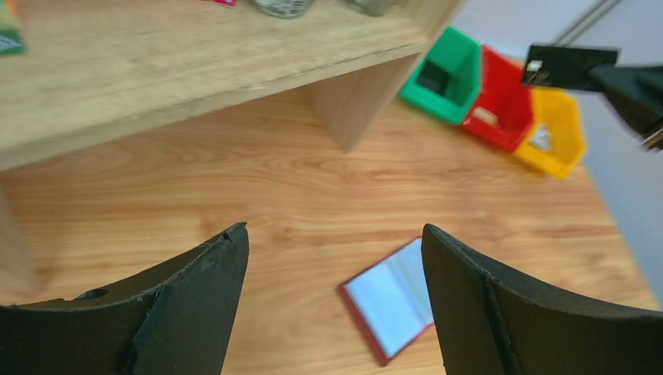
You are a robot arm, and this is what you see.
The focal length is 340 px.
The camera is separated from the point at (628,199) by 701 millimetres.
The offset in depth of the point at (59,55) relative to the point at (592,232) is -463 millimetres.
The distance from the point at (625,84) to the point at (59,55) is 456 millimetres.
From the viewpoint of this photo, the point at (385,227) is 473 millimetres away.
